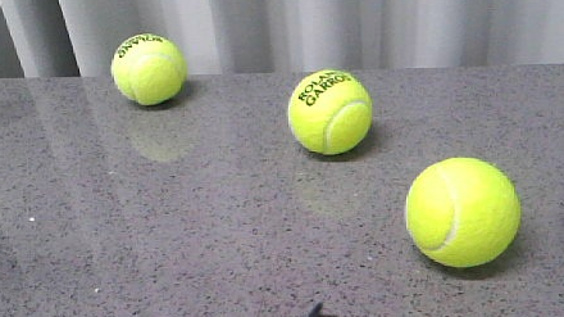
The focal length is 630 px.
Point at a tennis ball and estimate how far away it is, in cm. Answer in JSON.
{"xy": [463, 209], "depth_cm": 35.7}
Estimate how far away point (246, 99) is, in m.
0.618
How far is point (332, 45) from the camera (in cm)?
66.1
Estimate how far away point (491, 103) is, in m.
0.570
